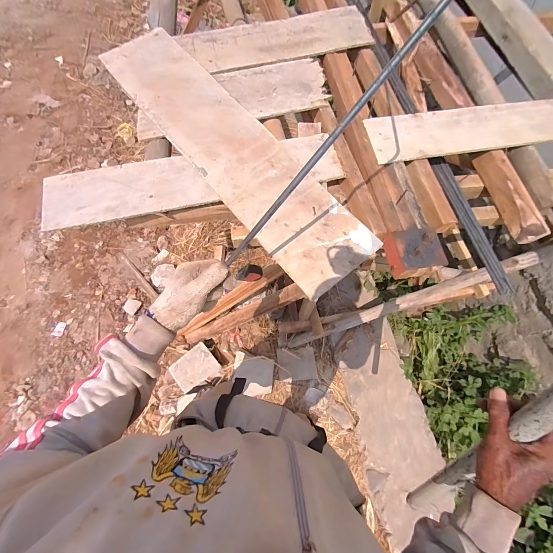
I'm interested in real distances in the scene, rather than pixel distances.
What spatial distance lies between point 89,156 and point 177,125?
1687 mm

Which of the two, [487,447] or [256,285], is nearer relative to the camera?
[487,447]

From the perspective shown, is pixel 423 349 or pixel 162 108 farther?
pixel 423 349

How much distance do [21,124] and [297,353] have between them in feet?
8.12

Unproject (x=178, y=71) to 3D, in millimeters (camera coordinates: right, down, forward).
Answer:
(-276, -575, 793)

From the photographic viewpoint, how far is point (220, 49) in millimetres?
844

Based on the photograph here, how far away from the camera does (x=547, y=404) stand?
0.30 m

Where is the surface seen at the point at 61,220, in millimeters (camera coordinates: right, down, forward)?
(-477, -124, 627)

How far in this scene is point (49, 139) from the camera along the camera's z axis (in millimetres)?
1996

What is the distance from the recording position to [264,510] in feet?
0.67

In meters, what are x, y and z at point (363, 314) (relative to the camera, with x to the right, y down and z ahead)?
(0.425, 0.186, 1.386)

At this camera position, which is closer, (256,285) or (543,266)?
(256,285)

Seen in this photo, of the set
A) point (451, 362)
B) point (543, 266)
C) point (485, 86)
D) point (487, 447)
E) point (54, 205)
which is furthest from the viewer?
point (451, 362)

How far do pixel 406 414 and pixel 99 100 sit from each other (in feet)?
9.81

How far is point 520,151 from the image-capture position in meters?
0.72

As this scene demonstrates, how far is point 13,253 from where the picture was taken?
1732 mm

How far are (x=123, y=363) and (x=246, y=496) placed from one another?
0.26 m

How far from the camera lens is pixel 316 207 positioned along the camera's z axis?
0.63 m

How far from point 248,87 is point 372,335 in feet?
4.14

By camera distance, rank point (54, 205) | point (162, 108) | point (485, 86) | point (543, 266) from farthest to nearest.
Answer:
point (543, 266) > point (485, 86) > point (162, 108) > point (54, 205)

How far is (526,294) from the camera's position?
57.68 inches

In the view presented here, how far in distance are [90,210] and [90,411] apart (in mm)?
456

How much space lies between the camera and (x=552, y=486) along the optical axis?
4.532 feet
